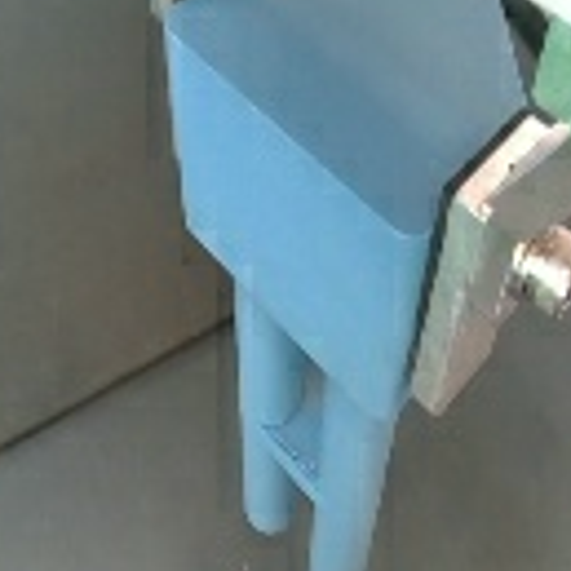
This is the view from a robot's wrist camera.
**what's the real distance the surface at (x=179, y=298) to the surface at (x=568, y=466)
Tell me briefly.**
Best guess: 9.0 inches.

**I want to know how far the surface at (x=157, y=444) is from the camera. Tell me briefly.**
Around 16.0 inches.

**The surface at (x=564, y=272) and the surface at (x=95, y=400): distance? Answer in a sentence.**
I get 13.7 inches.

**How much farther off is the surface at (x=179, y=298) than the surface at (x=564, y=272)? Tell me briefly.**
Close to 12.4 inches.

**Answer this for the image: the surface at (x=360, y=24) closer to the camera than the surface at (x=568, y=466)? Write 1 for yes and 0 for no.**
1

